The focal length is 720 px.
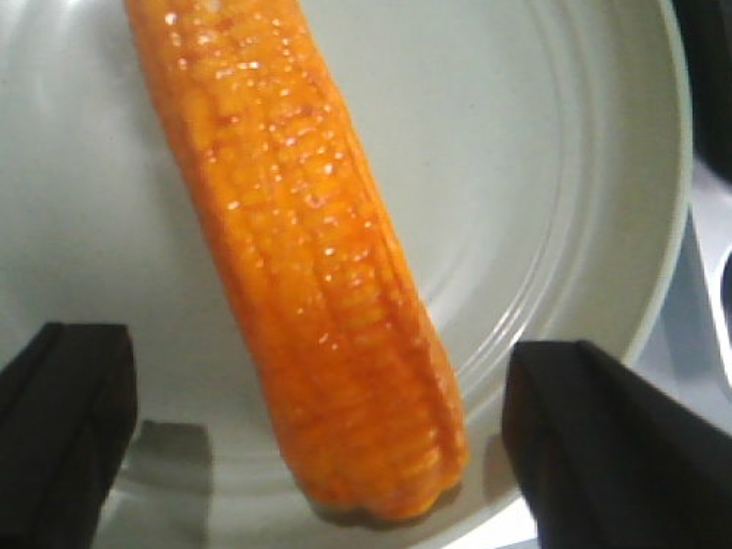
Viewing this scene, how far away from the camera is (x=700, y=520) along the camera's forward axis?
7.7 cm

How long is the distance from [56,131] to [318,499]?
0.098 m

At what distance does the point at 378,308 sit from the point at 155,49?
64 mm

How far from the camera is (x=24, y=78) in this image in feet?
0.511

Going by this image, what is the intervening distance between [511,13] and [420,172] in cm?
4.7

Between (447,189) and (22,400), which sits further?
(447,189)

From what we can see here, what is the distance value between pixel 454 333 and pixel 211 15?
9.4 centimetres

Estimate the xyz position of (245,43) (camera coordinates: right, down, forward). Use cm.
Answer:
(-2.3, -4.4, 13.3)

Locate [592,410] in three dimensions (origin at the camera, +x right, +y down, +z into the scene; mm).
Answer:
(29, 17, 96)

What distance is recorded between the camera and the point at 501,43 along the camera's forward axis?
0.599 ft

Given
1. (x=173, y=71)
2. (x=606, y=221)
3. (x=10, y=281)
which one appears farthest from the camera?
(x=606, y=221)

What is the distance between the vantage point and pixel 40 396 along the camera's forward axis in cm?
8.9

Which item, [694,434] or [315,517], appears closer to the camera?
[694,434]

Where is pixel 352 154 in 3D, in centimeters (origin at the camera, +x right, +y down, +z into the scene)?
(-0.3, -2.3, 13.8)

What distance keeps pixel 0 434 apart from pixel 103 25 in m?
0.110

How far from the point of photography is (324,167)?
135 millimetres

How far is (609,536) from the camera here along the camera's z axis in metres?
0.076

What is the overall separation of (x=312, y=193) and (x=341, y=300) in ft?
0.068

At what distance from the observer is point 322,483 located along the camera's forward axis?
13.6 centimetres

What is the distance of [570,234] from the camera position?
181 mm

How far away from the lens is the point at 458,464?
144 millimetres

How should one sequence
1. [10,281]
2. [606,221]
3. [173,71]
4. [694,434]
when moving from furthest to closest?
[606,221] > [10,281] > [173,71] > [694,434]
